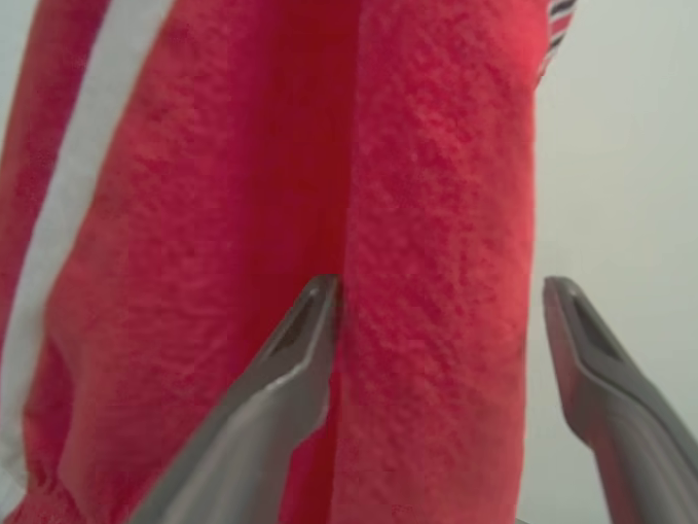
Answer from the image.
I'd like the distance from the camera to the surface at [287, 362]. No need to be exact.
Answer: 9 cm.
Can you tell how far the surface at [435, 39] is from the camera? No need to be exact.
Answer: 9 cm.
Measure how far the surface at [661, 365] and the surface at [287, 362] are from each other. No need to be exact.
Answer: 59 cm.
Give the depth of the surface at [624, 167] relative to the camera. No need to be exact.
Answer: 50 cm.
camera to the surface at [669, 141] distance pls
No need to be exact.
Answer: 47 cm.
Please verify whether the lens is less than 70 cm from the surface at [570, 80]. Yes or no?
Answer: Yes.
